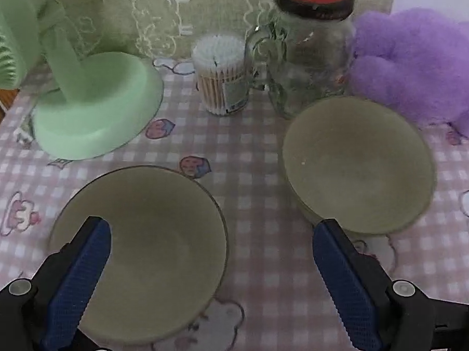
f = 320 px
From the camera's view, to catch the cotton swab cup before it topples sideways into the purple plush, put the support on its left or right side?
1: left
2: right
2
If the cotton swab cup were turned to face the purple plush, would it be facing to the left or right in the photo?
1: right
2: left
1
